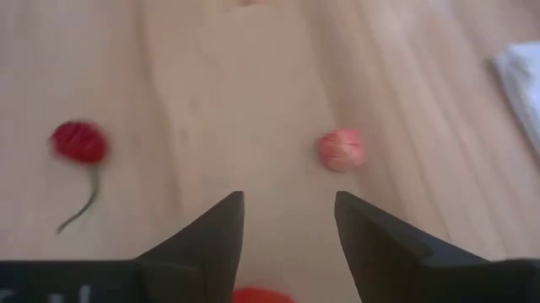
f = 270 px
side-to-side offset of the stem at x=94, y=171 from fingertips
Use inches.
About 4.3 in to the left.

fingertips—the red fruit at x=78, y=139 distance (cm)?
My estimate: 11.9 cm.

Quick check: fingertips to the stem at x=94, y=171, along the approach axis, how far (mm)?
Approximately 47 mm.

